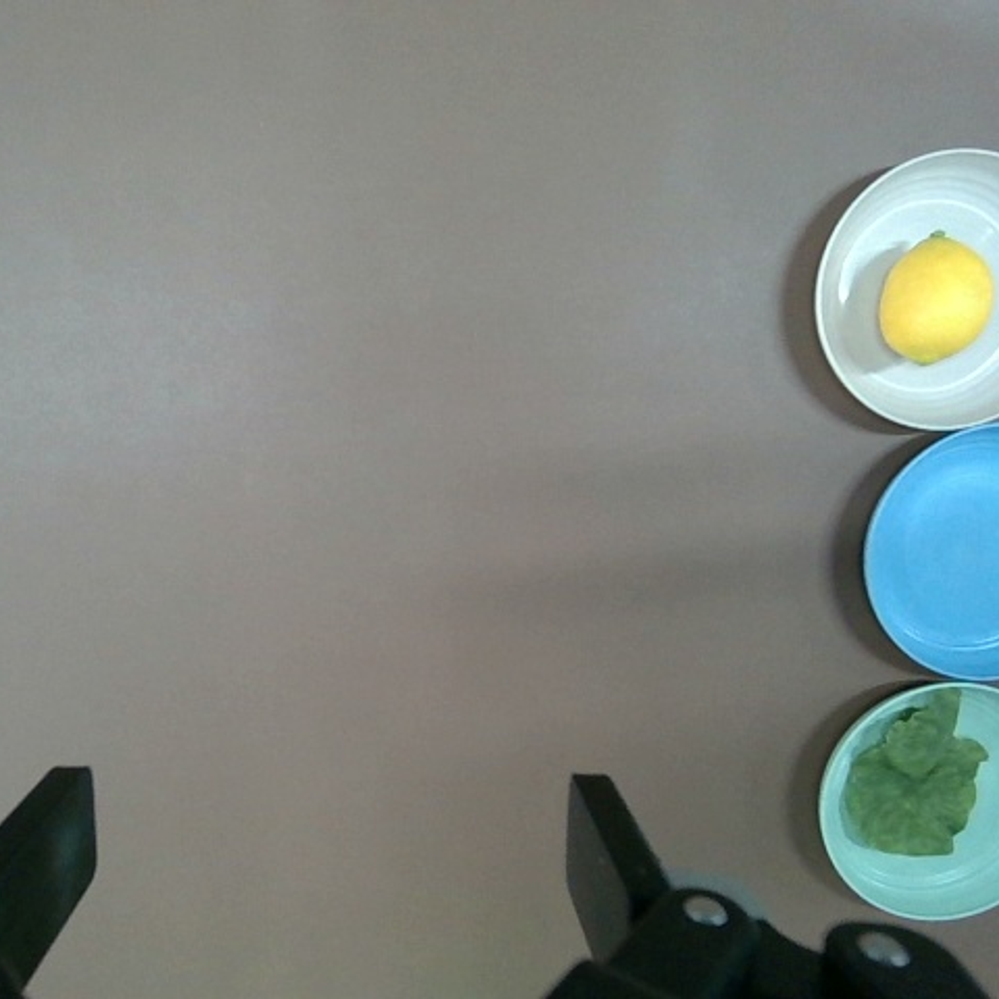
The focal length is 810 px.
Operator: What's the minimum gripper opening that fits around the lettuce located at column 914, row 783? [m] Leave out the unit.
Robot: 0.097
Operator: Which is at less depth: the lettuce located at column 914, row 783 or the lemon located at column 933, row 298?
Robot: lemon
